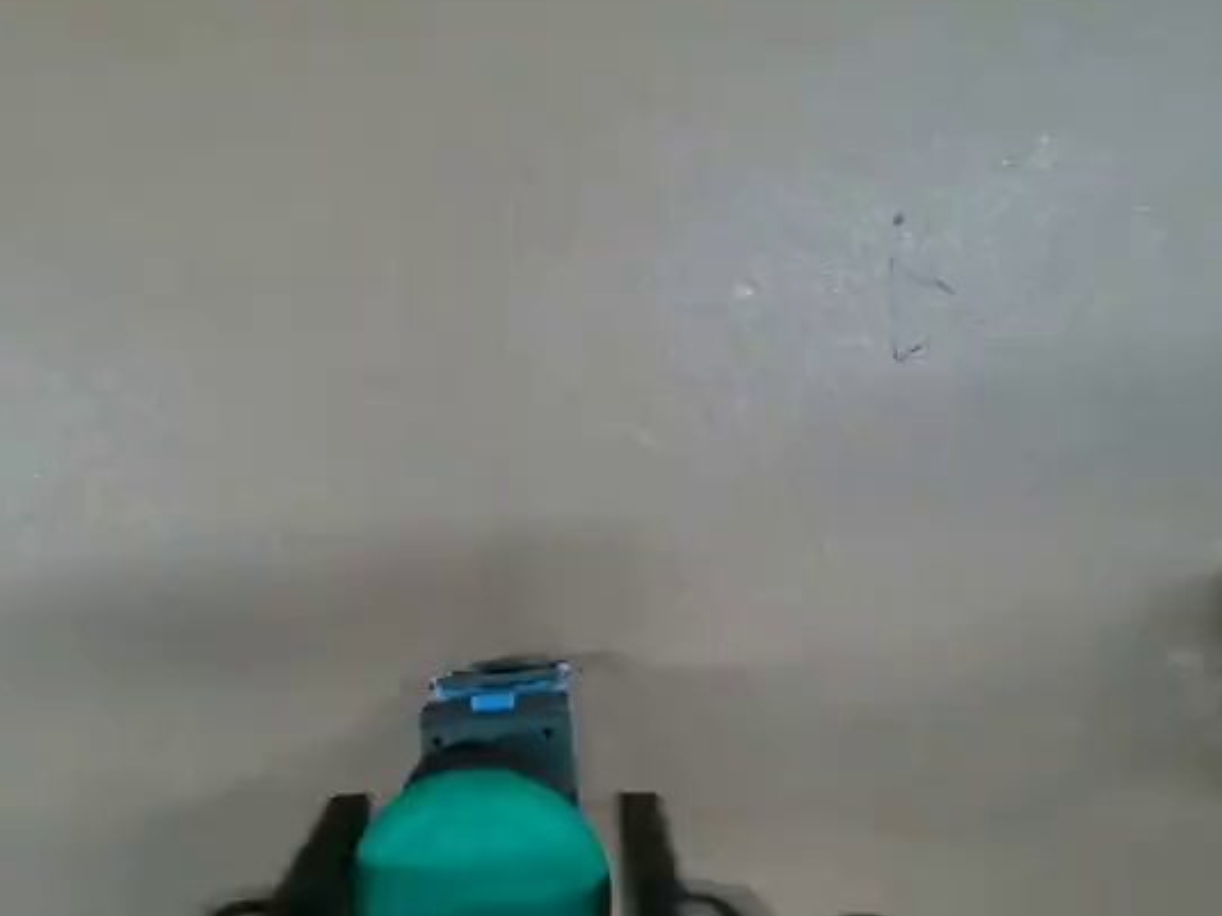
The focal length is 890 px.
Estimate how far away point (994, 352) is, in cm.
19.2
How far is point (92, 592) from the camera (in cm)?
20.2
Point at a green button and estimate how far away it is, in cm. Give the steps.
Location: (483, 869)
Edge pixels: (357, 896), (608, 896)
Apparent span = 608 - 357 = 251 px
True span ≈ 3.6 cm
Depth = focal length × true span / apparent span = 890 × 3.6 / 251 = 12.8 cm
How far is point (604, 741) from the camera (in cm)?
20.1
